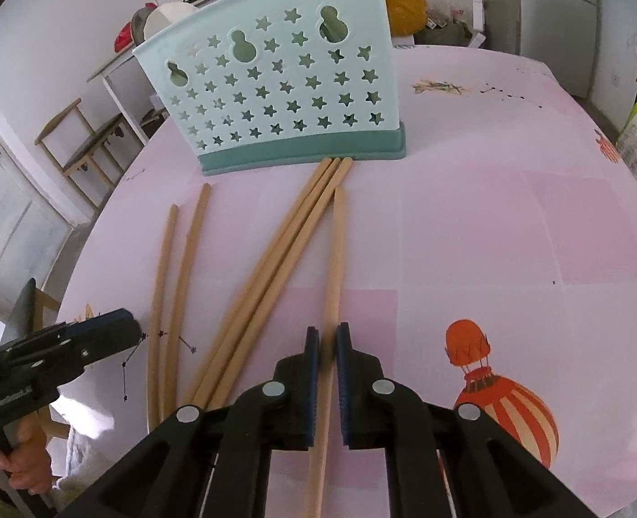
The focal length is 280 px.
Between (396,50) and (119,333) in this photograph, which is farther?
(396,50)

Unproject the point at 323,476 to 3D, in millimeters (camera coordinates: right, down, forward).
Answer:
(1, 94, 93)

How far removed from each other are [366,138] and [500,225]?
11.0 cm

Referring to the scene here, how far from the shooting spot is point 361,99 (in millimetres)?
162

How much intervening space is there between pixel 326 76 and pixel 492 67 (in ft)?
1.072

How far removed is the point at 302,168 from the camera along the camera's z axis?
212mm

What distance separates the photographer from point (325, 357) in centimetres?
12.2

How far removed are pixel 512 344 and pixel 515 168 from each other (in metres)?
0.136

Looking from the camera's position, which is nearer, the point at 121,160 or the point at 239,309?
the point at 239,309

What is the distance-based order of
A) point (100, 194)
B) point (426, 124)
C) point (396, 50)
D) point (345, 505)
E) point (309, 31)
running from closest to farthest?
point (345, 505), point (309, 31), point (426, 124), point (396, 50), point (100, 194)

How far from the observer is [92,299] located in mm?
198

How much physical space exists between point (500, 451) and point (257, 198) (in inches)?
8.14

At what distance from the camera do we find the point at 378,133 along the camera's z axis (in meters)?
0.182

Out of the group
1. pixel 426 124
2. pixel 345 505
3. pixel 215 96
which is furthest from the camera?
pixel 426 124

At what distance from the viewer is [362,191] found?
0.182 m

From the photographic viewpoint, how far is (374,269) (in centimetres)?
14.6

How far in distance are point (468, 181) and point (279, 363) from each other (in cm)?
16.3

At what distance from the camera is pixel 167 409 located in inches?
4.89

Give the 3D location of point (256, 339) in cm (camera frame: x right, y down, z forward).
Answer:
(-3.3, 4.2, 13.9)

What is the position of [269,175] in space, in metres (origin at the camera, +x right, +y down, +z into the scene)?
(-0.040, -0.068, 0.217)

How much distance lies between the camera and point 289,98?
17.0 cm

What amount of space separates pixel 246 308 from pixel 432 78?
33.4 centimetres

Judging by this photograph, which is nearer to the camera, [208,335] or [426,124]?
[208,335]
